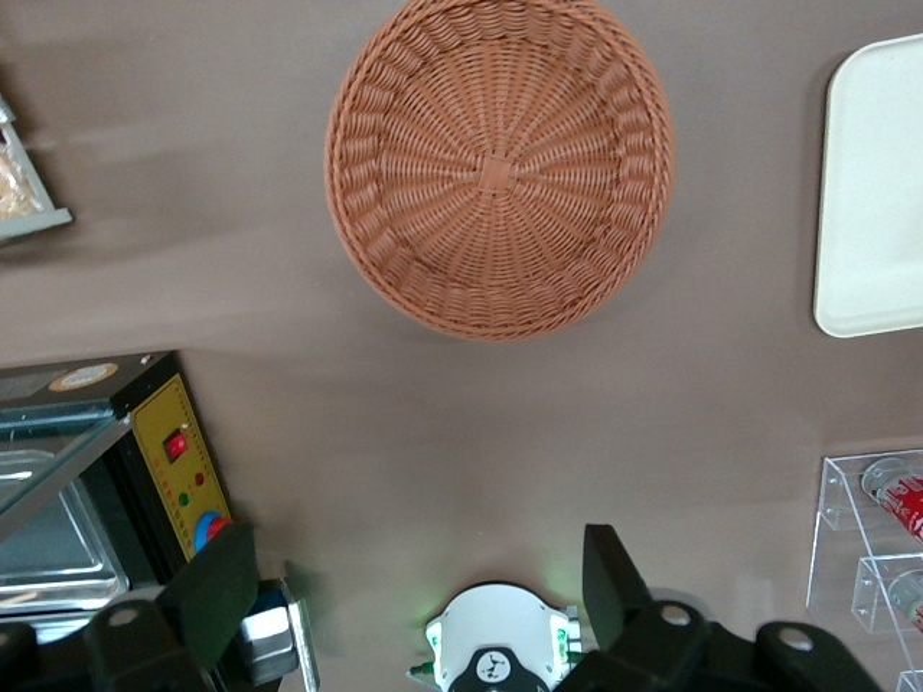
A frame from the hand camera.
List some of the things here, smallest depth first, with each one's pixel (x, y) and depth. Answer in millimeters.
round wicker basket: [496, 169]; 506 mm
white rectangular tray: [870, 271]; 543 mm
clear acrylic rack: [860, 548]; 673 mm

